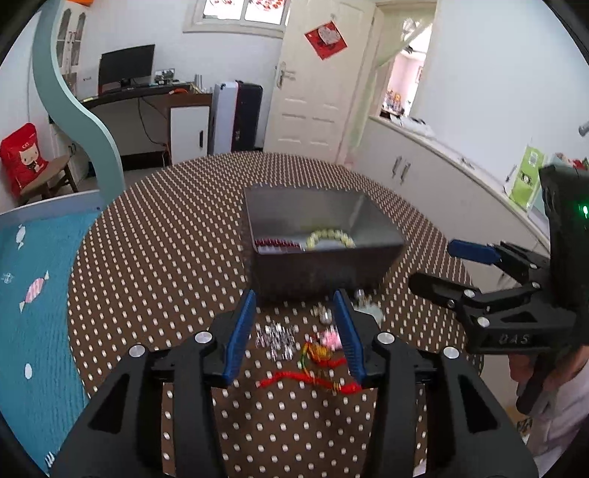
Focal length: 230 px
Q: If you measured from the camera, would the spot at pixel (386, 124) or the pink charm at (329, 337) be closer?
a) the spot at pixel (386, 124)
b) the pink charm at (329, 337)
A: b) the pink charm at (329, 337)
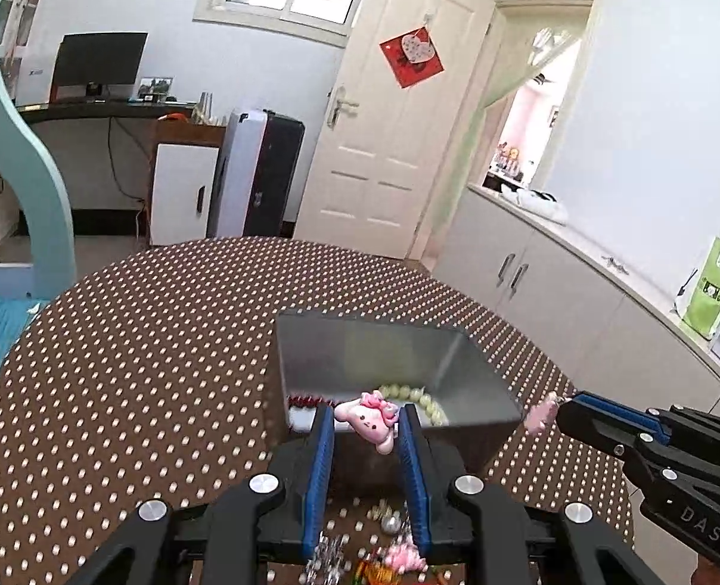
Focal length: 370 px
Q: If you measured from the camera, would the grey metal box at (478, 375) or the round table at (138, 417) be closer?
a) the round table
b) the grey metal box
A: a) the round table
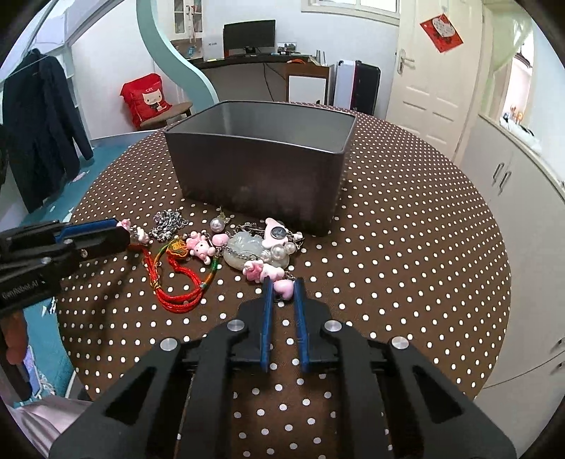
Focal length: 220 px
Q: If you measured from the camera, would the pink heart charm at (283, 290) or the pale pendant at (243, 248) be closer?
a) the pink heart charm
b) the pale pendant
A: a) the pink heart charm
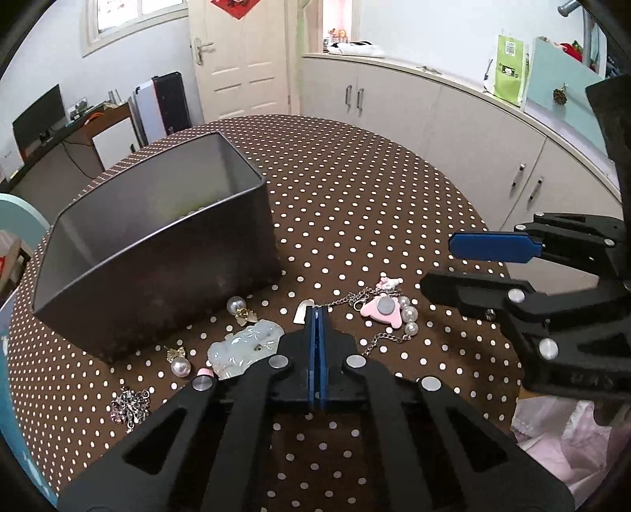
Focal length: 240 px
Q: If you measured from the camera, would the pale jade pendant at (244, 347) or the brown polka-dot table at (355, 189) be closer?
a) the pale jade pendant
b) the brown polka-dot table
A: a) the pale jade pendant
